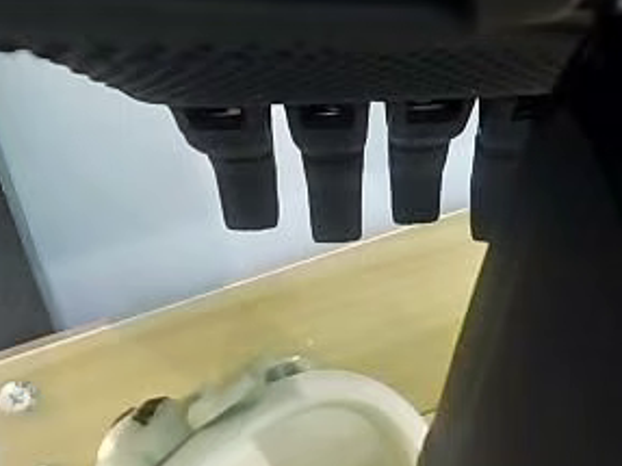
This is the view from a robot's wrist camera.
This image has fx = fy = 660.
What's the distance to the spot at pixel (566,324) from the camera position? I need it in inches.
2.5 in.

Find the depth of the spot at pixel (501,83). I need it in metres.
0.078 m.

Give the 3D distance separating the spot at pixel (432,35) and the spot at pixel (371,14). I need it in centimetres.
0.8 cm.

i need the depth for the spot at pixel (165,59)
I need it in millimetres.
73 mm.

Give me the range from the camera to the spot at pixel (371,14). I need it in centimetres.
5.9 cm.

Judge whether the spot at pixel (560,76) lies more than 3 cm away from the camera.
Yes.

